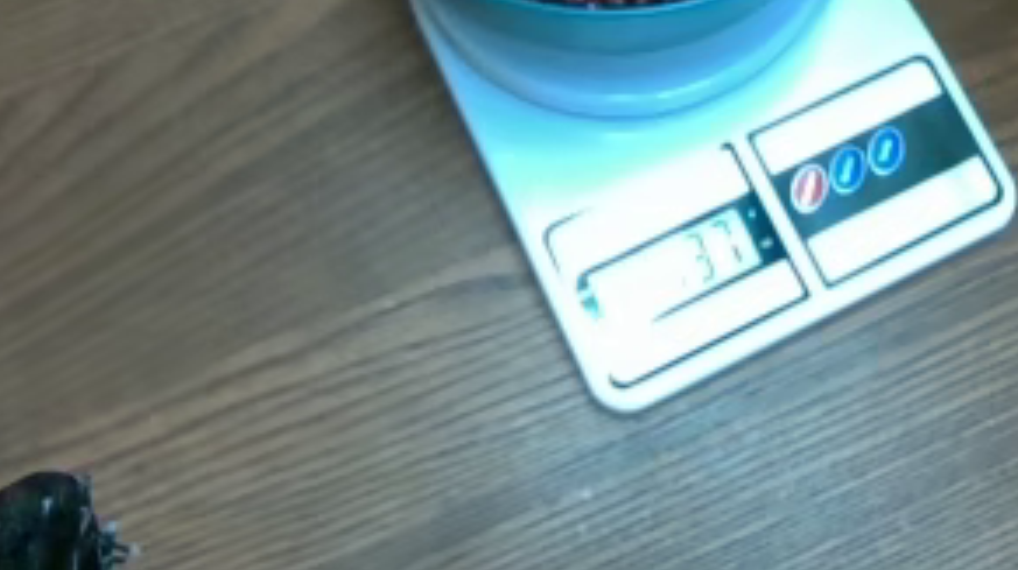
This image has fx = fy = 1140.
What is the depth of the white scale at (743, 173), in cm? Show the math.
True span ≈ 15.2 cm
Opposite edges: (500, 199), (912, 7)
Apparent span = sqrt((912 - 500)^2 + (199 - 7)^2) = 455 px
Distance from the camera = focal length * true span / apparent span = 1140 * 15.2 / 455 = 38.1 cm
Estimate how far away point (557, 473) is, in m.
0.352
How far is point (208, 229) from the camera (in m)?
0.381
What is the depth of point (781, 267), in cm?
35.9
